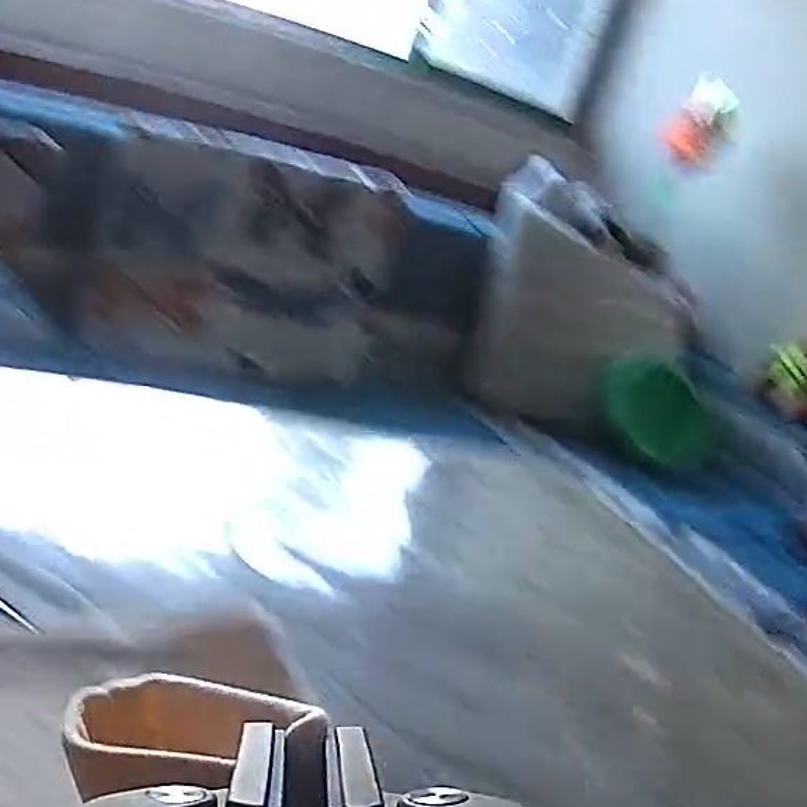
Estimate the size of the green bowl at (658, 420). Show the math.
Physical size ≈ 28.4 cm
Opposite edges: (627, 357), (684, 470)
Size in pixels = √((684 - 627)² + (470 - 357)²) = 127 px
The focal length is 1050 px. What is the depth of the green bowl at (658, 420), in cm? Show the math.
Distance = focal length · physical size / size in pixels = 1050 · 28.4 / 127 = 234.8 cm
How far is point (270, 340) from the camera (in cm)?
202.2
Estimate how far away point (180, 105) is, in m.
2.48
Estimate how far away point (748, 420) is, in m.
2.30
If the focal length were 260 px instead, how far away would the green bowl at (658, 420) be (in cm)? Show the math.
Distance = focal length · physical size / size in pixels = 260 · 28.4 / 127 = 58.1 cm
